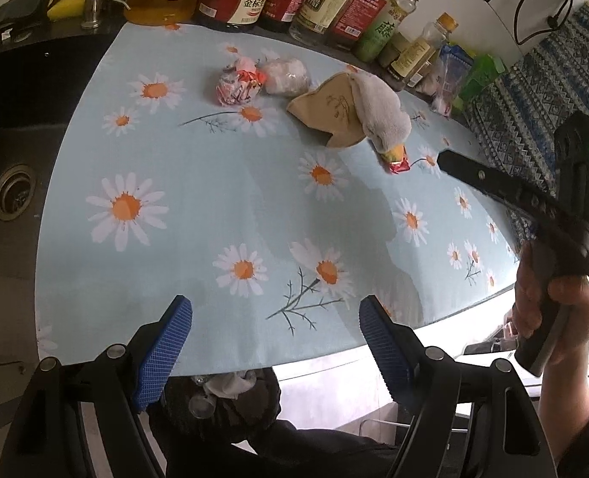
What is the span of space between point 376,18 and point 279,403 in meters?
0.788

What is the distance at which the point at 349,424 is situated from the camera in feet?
3.532

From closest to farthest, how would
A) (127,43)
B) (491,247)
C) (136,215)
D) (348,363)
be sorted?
(136,215)
(127,43)
(491,247)
(348,363)

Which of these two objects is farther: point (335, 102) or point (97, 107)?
point (335, 102)

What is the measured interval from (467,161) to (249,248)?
0.606 ft

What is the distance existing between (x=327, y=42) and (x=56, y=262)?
51.0 centimetres

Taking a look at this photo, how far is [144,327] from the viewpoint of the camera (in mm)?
85

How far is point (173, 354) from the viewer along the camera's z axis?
0.091 meters

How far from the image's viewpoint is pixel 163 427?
1.242 feet

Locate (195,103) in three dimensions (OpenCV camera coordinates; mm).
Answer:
(-98, -137, 227)

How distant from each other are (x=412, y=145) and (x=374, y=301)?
1.178 ft

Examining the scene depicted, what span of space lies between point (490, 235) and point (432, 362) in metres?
0.506

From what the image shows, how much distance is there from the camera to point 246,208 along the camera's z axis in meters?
0.215

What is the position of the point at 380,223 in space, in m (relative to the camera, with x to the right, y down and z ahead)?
(0.094, -0.016, 0.280)

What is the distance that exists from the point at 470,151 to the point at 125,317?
2.406ft

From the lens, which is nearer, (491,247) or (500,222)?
(491,247)

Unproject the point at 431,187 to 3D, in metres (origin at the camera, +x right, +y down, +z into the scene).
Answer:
(0.212, -0.078, 0.362)

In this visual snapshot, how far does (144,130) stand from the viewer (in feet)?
0.637

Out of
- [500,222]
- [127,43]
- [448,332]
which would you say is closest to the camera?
[127,43]

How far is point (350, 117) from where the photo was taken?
24.0 centimetres

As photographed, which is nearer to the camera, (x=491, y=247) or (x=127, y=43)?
(x=127, y=43)

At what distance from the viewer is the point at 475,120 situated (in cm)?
60.5

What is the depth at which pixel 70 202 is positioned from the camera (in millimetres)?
148
